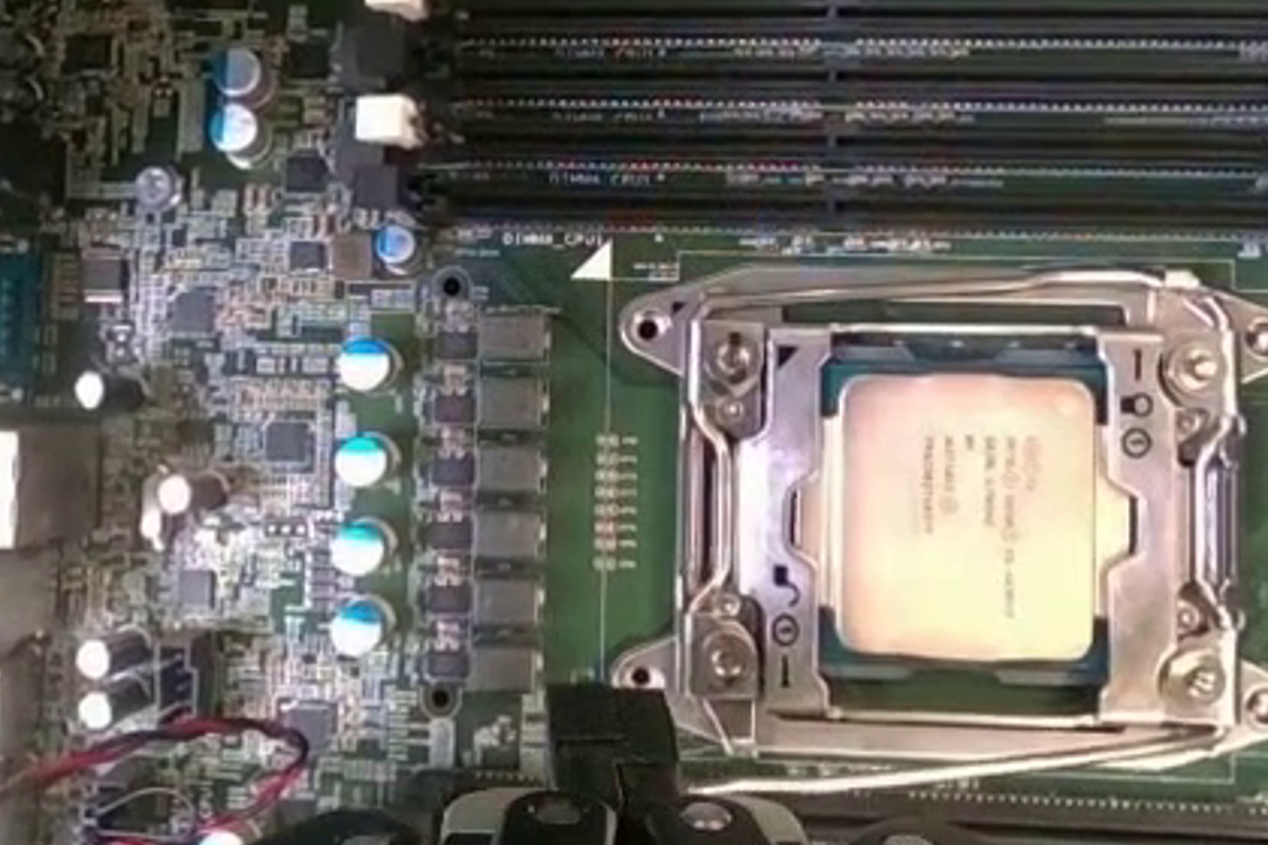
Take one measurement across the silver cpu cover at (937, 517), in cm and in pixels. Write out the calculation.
True size: about 8.2 cm
Endpoints: (682, 515), (1234, 520)
Size in pixels = sqrt((1234 - 682)^2 + (520 - 515)^2) = 552 px
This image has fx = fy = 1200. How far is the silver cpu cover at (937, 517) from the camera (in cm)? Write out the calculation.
Distance = focal length * true size / size in pixels = 1200 * 8.2 / 552 = 17.8 cm
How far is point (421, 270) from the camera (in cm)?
19.3
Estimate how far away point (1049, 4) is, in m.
0.18
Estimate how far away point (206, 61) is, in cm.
19.8
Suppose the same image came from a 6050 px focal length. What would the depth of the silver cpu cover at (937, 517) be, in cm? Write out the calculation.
Distance = focal length * true size / size in pixels = 6050 * 8.2 / 552 = 89.9 cm
